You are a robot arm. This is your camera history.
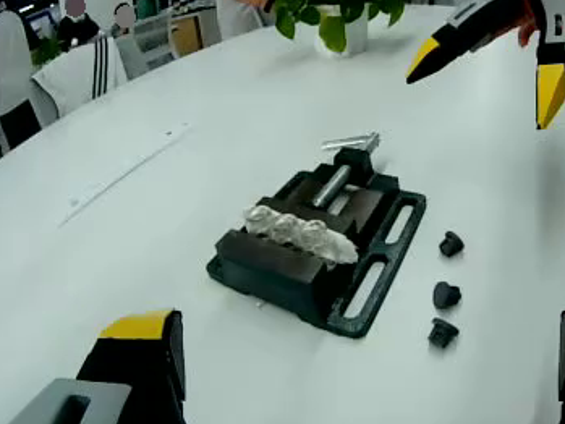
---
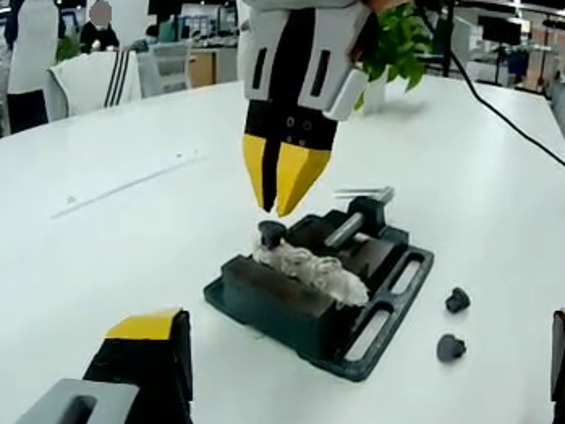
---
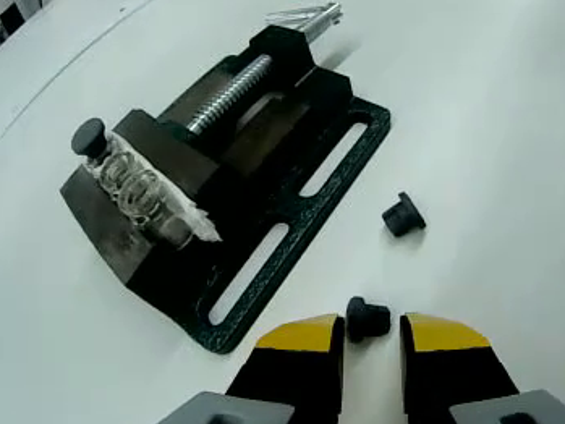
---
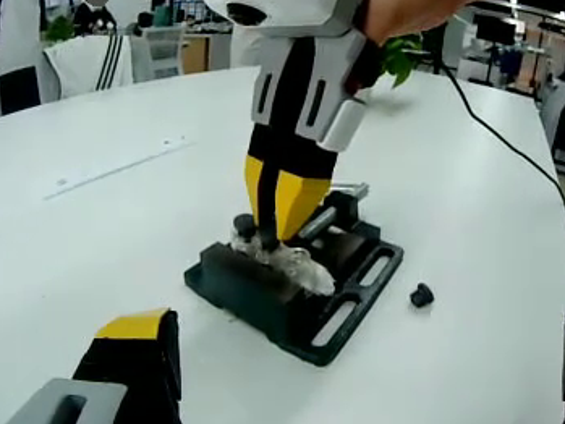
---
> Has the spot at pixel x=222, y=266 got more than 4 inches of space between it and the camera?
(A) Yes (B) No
A
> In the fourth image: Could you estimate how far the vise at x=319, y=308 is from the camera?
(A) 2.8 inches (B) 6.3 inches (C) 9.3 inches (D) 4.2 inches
C
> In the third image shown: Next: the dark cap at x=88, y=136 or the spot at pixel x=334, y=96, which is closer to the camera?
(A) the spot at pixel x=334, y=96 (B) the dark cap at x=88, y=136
B
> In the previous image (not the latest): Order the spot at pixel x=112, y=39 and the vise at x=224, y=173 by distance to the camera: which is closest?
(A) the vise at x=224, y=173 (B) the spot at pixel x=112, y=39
A
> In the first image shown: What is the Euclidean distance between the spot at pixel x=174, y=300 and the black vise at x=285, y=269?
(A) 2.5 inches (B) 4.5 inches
B
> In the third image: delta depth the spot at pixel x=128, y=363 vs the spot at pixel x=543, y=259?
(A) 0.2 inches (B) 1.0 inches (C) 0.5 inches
B
